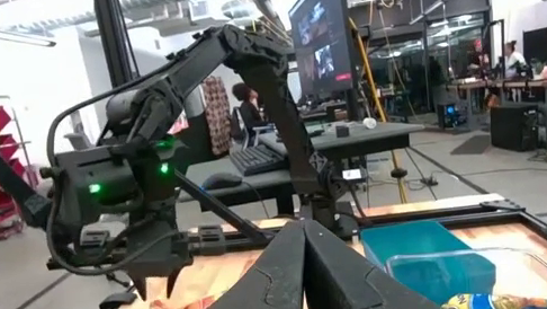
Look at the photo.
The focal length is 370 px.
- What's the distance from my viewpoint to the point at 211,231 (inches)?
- About 19.8 inches
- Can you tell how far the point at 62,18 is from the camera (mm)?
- About 4466 millimeters
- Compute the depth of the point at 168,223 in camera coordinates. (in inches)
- About 17.5 inches
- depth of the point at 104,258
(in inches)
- About 16.6 inches
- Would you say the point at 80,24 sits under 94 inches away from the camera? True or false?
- False
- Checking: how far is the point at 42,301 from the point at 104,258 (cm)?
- About 256.1 centimeters
